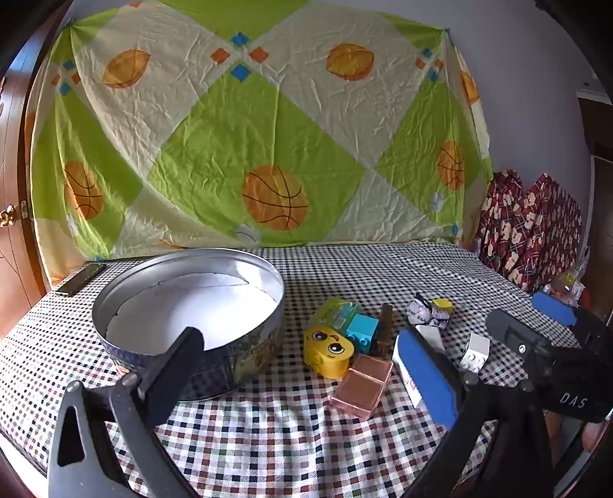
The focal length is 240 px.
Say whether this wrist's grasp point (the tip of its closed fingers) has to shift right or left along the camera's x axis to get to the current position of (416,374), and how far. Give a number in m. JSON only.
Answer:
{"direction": "right", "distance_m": 0.050}

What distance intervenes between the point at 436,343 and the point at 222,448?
0.862 feet

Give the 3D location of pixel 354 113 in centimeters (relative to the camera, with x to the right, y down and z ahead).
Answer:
(13.5, -36.6, 48.1)

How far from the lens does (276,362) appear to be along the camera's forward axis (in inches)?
9.95

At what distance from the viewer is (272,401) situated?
201mm

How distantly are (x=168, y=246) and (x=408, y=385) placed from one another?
58.3 cm

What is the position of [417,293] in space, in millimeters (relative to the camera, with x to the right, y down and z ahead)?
(177, 47, 319)

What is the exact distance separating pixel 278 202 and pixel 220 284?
24.0 centimetres

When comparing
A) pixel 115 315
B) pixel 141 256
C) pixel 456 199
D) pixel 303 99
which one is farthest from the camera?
pixel 456 199

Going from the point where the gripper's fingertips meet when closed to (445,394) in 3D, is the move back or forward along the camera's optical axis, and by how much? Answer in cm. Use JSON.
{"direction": "back", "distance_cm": 7.1}

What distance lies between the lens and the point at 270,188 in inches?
20.30

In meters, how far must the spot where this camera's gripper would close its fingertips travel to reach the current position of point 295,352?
0.16

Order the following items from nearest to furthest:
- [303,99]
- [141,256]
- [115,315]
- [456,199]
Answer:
[115,315]
[303,99]
[141,256]
[456,199]

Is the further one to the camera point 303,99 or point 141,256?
point 141,256

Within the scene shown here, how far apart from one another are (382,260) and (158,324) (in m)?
0.49

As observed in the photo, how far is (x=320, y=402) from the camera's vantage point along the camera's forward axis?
202 mm

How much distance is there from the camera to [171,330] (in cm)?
28.0

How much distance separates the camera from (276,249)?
0.59 meters

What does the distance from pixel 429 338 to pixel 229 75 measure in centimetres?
62.1

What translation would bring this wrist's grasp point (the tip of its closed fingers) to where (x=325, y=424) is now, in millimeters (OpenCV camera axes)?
(24, 111, 42)

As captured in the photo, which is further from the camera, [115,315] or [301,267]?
[301,267]

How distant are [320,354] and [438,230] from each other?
631 mm

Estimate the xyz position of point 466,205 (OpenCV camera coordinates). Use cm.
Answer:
(58.2, -19.7, 65.0)

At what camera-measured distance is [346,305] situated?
324 mm

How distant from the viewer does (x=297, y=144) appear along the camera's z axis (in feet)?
1.60

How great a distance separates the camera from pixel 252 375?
0.23 metres

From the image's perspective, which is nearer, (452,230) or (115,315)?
(115,315)
